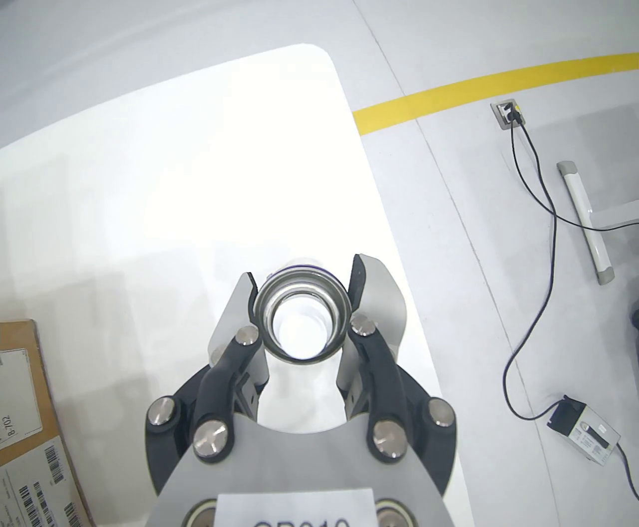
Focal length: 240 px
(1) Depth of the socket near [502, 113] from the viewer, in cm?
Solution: about 89.7 cm
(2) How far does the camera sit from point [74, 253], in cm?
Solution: about 20.8 cm
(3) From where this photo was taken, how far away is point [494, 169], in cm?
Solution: about 85.8 cm
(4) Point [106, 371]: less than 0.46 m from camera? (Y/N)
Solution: Y
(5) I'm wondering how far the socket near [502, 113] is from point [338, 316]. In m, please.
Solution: about 1.228 m
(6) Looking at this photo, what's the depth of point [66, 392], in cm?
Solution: about 19.8 cm
